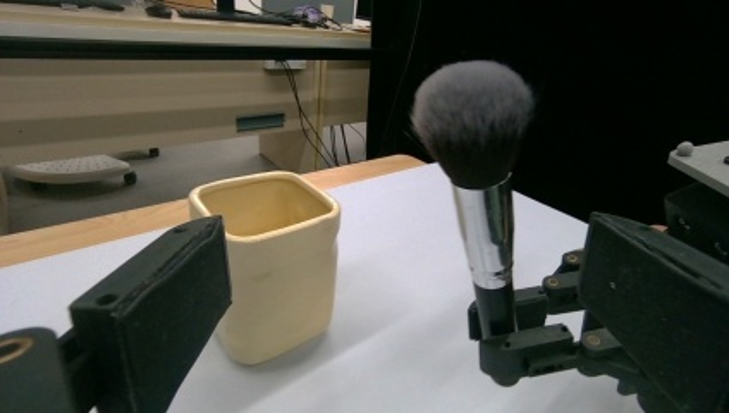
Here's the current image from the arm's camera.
Hey, which is nearer the camera, the cup at <279, 214> or the silver ferrule?
A: the silver ferrule
B: the cup
A
Could you tell me the width of the silver ferrule?
A: 0.7 in
B: 1.5 in
A
